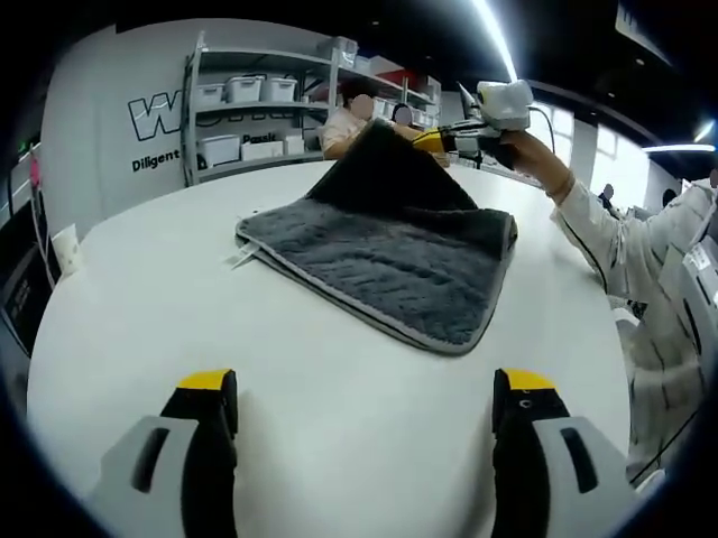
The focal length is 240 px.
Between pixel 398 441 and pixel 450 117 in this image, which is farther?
pixel 450 117

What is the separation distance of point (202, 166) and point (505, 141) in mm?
2344

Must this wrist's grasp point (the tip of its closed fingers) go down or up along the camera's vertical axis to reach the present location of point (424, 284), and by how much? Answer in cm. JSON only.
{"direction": "up", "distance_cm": 3.7}

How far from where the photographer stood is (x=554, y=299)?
0.693ft

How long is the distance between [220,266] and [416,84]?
5583 millimetres

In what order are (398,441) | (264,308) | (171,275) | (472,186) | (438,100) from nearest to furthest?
(398,441) → (264,308) → (171,275) → (472,186) → (438,100)

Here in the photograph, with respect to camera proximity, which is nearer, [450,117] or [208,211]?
[208,211]

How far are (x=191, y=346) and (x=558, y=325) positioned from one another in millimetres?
332

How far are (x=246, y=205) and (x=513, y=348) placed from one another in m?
0.514

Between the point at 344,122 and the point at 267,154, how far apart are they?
1168 mm

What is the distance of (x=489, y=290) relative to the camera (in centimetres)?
20.8

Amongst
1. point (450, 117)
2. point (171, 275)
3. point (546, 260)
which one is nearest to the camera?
point (171, 275)

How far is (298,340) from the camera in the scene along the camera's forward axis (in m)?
0.162

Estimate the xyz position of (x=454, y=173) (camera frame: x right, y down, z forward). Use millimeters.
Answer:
(502, -528, 1154)

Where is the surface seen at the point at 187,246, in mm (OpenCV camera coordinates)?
(-264, -35, 285)

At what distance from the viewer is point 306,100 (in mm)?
2167

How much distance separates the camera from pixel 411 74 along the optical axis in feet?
12.142

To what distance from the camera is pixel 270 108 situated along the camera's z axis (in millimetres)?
1943

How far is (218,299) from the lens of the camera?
192 mm

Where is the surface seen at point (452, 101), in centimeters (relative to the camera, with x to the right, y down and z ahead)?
(222.8, -418.7, 449.4)

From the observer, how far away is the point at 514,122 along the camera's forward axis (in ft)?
0.752

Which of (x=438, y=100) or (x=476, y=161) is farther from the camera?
(x=438, y=100)

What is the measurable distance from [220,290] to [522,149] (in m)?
0.426

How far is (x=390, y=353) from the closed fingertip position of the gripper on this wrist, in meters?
0.040

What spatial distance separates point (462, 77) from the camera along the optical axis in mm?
3898

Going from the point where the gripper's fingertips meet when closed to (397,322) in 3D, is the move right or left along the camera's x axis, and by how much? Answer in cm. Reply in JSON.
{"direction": "right", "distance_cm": 2.8}

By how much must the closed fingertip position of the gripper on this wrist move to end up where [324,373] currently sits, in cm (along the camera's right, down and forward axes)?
(-2.2, 1.6, 1.4)
